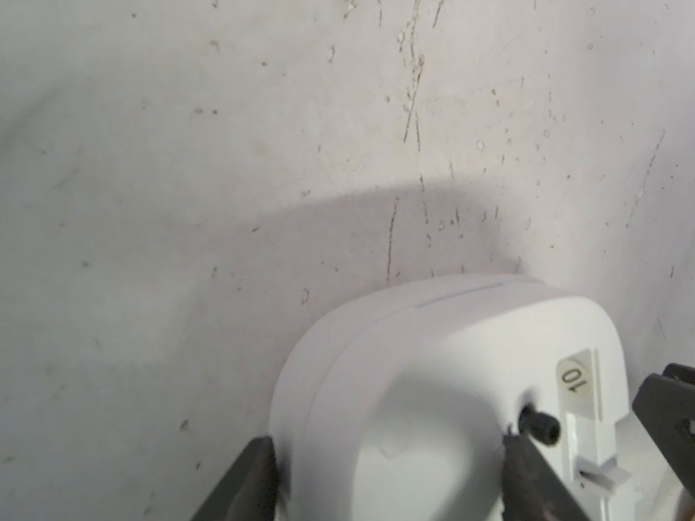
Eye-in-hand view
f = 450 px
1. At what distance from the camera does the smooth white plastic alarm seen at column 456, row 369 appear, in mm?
90 millimeters
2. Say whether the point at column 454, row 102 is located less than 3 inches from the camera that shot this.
nope
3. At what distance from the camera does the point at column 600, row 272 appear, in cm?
18 centimeters
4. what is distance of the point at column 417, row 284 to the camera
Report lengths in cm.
13 centimeters
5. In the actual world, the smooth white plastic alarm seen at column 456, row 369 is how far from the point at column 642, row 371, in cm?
15 centimeters
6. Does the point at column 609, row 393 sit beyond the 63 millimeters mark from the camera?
yep
